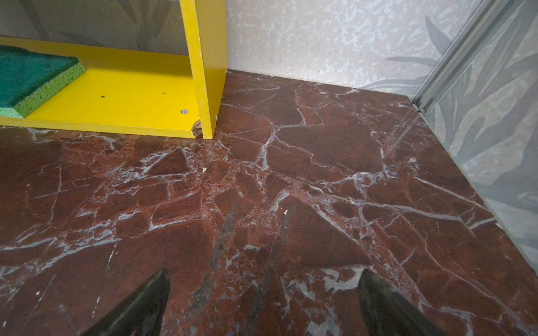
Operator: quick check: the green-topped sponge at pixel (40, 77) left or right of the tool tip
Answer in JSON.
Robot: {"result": "left"}
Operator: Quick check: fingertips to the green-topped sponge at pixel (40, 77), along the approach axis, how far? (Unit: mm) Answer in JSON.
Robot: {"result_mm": 203}
